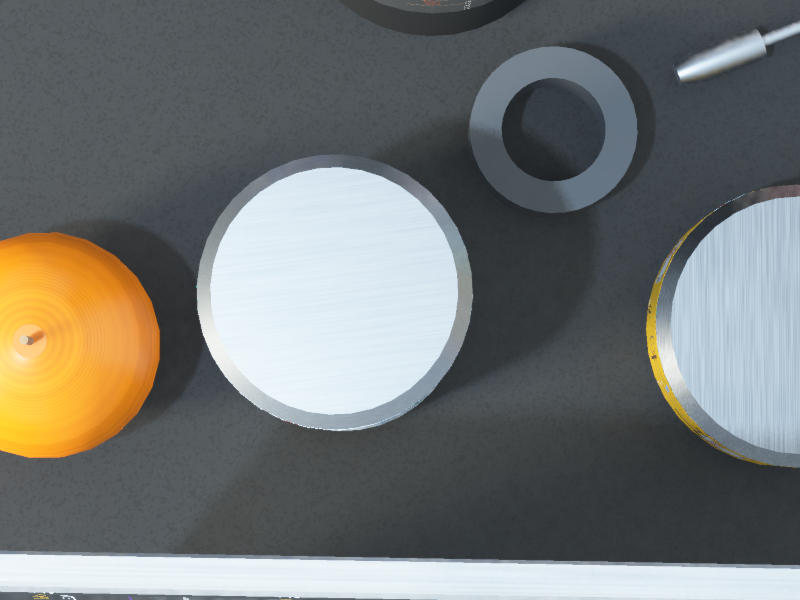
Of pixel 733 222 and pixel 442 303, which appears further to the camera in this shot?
pixel 733 222

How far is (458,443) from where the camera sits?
0.721 metres

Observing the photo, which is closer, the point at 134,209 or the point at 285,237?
the point at 285,237

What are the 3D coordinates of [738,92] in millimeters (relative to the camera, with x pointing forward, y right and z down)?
(728, 107, -65)

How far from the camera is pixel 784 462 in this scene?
0.689 m

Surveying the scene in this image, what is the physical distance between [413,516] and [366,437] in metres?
0.029

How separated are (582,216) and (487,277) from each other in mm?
36

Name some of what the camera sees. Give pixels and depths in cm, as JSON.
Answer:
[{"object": "can", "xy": [335, 292], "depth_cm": 61.4}]

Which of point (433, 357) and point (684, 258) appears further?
point (684, 258)

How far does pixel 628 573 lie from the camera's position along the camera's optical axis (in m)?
0.515

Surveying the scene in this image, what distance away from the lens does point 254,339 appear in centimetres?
61.3

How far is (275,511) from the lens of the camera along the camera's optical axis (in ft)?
2.362

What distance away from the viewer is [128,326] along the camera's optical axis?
67.2cm

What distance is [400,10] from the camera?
691 mm

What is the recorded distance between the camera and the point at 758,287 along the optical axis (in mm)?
689

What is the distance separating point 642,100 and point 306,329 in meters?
0.169

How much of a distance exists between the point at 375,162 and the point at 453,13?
0.298 feet

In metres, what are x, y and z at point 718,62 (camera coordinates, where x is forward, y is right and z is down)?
(0.718, 0.099, -0.074)
